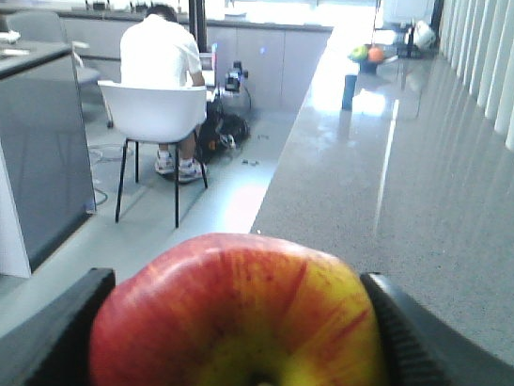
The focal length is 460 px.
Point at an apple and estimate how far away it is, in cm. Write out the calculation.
Location: (241, 329)
Edge pixels: (91, 330), (377, 330)
Apparent size = 377 - 91 = 286 px
Physical size: about 6.0 cm
Distance from the camera = focal length * physical size / apparent size = 460 * 6.0 / 286 = 9.7 cm
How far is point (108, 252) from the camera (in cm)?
230.7
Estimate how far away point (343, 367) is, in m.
0.095
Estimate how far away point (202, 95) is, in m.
2.404
